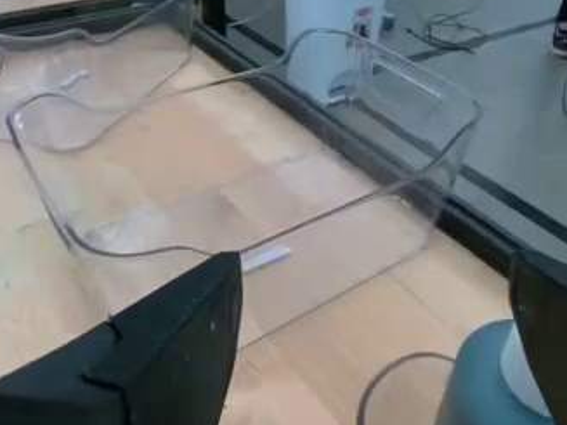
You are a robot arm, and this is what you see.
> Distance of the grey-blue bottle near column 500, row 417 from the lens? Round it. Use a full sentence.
The depth of the grey-blue bottle near column 500, row 417 is 14 cm.
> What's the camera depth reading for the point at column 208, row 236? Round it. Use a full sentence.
The estimated depth of the point at column 208, row 236 from the camera is 41 cm.
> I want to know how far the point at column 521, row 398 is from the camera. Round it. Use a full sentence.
Looking through the camera, the point at column 521, row 398 is about 14 cm away.
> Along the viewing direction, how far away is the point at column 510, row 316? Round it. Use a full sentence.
From where the picture was taken, the point at column 510, row 316 is about 35 cm away.
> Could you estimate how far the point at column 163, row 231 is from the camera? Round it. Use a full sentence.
From the viewpoint of this photo, the point at column 163, row 231 is 41 cm away.
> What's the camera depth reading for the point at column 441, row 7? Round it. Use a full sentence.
In camera coordinates, the point at column 441, row 7 has a depth of 323 cm.
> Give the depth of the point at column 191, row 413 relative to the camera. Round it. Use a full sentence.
In this image, the depth of the point at column 191, row 413 is roughly 8 cm.
